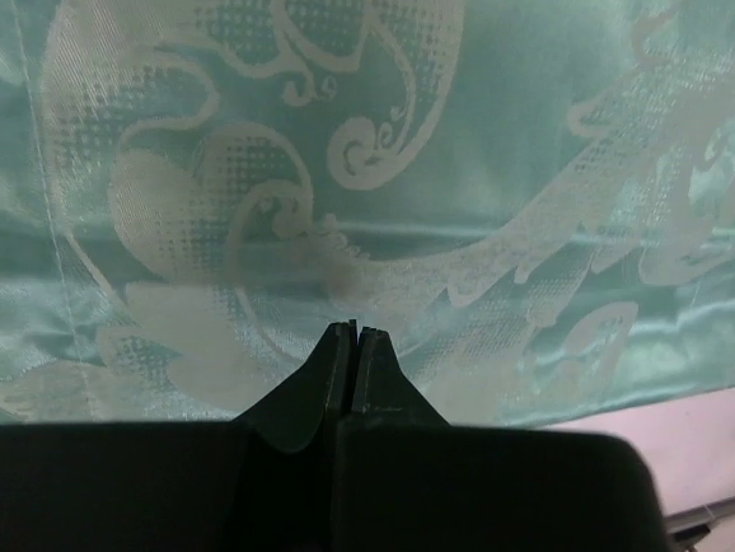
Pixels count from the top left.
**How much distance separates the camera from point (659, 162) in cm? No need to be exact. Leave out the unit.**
17

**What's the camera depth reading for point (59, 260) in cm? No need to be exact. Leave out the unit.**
13

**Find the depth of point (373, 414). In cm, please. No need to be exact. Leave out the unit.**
8

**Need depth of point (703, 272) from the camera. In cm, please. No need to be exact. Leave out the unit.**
22

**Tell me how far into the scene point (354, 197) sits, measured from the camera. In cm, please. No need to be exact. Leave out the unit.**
14

